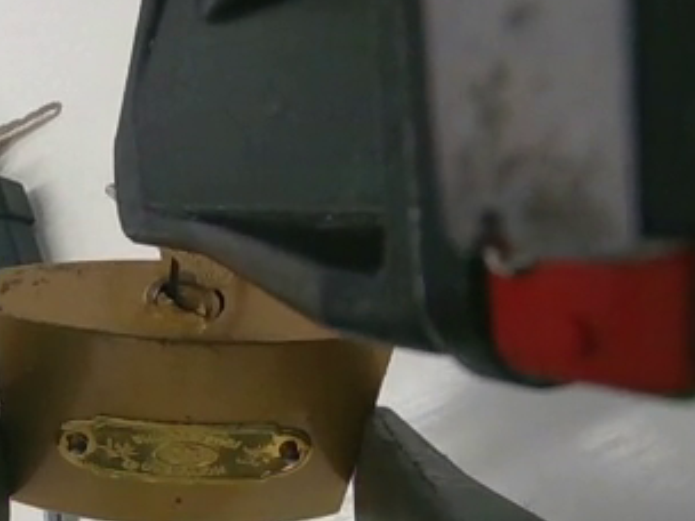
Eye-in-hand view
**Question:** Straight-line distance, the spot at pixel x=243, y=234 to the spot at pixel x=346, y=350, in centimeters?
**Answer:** Straight-line distance, the spot at pixel x=243, y=234 to the spot at pixel x=346, y=350: 5.4 centimeters.

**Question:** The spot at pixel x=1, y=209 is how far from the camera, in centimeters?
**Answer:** The spot at pixel x=1, y=209 sits 31.0 centimeters from the camera.

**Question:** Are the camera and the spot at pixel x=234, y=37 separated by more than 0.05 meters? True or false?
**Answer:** True.

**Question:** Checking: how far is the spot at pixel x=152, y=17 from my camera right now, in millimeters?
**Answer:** The estimated depth of the spot at pixel x=152, y=17 from the camera is 92 millimeters.

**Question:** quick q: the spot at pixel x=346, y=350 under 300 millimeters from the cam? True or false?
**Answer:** True.

